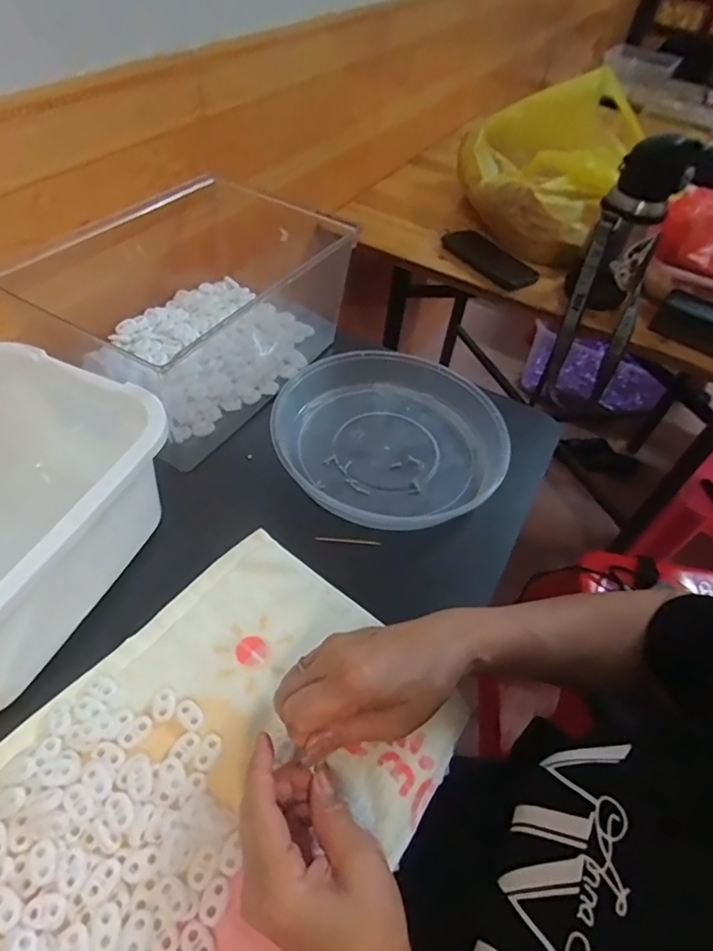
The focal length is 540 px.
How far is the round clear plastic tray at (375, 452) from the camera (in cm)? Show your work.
Endpoints: (270, 440), (510, 440)
Actual size: about 25.0 cm
Size in the image = 510 - 270 = 240 px
Distance = focal length * actual size / size in the image = 540 * 25.0 / 240 = 56.2 cm
